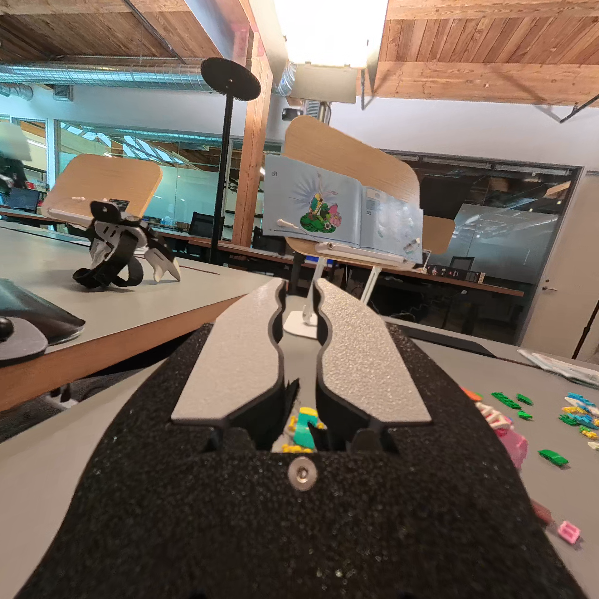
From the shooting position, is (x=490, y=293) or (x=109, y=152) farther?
(x=109, y=152)

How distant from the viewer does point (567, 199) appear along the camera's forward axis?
3.200 m

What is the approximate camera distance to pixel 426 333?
0.630m

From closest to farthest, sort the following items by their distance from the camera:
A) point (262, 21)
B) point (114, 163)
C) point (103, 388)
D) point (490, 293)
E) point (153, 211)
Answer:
1. point (103, 388)
2. point (262, 21)
3. point (114, 163)
4. point (490, 293)
5. point (153, 211)

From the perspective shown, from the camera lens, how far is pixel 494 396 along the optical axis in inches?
14.09

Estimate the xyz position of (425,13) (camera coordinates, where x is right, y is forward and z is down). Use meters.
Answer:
(1.112, 2.226, -2.530)

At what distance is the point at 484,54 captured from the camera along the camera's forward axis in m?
2.978

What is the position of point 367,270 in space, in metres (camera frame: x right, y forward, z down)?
(0.493, 1.818, -0.209)

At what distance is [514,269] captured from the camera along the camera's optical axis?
349.9 cm

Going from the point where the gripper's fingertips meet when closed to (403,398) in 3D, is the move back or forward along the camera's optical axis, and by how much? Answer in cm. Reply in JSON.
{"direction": "back", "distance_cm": 7.5}

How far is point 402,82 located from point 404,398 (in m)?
4.566

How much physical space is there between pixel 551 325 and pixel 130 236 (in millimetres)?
4883

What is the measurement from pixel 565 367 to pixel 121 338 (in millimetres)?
802

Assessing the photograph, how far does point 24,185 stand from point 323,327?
16.191 feet

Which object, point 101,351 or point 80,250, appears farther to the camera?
point 80,250

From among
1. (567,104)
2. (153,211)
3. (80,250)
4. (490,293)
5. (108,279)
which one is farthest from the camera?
(153,211)

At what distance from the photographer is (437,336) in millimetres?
629

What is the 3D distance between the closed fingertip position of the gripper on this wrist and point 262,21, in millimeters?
663

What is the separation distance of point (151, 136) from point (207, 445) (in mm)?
6070

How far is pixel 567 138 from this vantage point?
10.143 ft

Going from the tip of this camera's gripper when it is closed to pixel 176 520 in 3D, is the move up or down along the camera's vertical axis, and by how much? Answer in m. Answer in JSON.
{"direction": "down", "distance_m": 0.047}

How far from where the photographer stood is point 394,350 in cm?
8.4

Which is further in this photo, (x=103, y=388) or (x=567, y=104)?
(x=567, y=104)

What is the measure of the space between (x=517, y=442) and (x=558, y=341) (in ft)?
15.777

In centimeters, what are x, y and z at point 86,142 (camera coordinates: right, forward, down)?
(-416.0, 490.3, -306.4)

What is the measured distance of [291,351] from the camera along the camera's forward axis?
38.5 cm

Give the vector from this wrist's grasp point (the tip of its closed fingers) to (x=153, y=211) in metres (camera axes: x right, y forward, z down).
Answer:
(-2.752, 4.577, -1.640)
